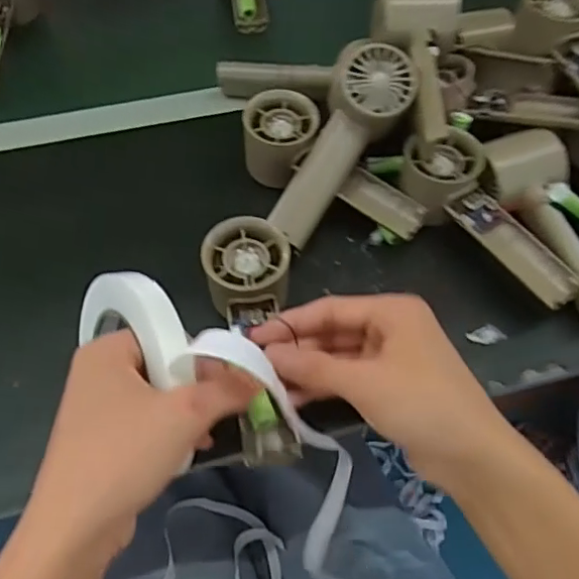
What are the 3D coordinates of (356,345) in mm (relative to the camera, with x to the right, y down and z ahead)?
(40, 34, 340)

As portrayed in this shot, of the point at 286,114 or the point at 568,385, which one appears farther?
the point at 568,385

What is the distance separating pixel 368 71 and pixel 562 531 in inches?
12.26

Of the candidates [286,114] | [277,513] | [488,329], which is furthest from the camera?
[277,513]

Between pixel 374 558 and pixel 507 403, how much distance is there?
723mm

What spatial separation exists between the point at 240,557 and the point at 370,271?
30.8 centimetres

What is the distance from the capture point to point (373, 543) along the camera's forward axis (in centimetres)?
46.4

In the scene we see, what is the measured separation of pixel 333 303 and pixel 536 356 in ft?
0.614

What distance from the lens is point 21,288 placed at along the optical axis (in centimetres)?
43.0

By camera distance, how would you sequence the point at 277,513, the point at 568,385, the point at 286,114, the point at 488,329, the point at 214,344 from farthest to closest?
the point at 568,385 > the point at 277,513 > the point at 286,114 > the point at 488,329 > the point at 214,344

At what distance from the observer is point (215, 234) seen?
37.8 centimetres

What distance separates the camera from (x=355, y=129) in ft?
1.372

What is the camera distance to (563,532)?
275mm

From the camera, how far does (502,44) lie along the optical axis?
46.5 cm

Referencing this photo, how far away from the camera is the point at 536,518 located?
0.911ft

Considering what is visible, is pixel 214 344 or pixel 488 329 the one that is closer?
pixel 214 344

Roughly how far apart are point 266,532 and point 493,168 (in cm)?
38.3

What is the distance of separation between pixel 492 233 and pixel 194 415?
27.5 centimetres

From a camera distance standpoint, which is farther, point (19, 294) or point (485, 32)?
point (485, 32)

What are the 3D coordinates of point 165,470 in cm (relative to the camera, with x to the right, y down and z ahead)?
(-5.4, 8.0, 24.9)

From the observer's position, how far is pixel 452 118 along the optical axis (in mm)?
445

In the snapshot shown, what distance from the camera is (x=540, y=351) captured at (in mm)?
415

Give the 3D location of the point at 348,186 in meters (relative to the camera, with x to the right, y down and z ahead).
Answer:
(0.046, -0.081, 0.441)
